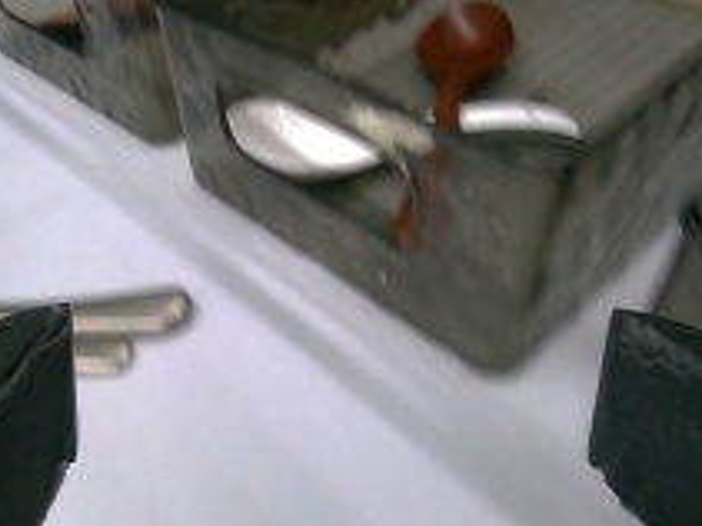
1. The metal spoon @ (301, 141) — depth?
~275 millimeters
2. Which is farther away in this picture, pixel (294, 514) or pixel (640, 54)?
pixel (640, 54)
3. Distance of the red spoon @ (464, 44) from the lens?
~318 millimeters
4. Which has the lower depth value, pixel (510, 44) or pixel (221, 474)?
pixel (221, 474)
5. Pixel (667, 421) vs pixel (354, 474): is the first one farther from the camera? Reply YES or NO.
NO
